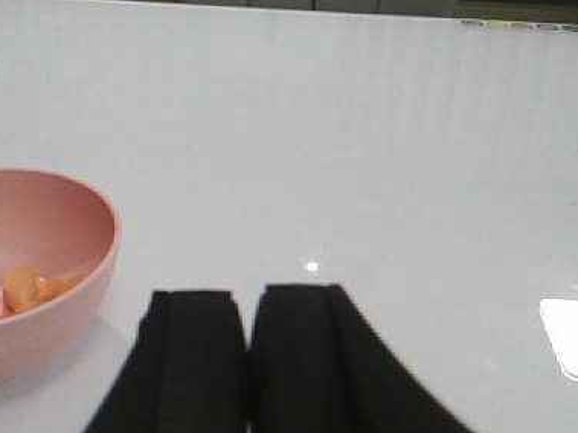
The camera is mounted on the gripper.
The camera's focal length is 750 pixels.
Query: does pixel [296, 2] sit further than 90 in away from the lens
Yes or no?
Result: no
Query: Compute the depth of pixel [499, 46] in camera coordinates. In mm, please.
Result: 807
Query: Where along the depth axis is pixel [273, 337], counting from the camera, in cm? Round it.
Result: 10
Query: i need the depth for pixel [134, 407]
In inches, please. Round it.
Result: 3
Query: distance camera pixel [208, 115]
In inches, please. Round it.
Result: 24
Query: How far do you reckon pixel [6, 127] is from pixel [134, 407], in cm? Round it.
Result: 53
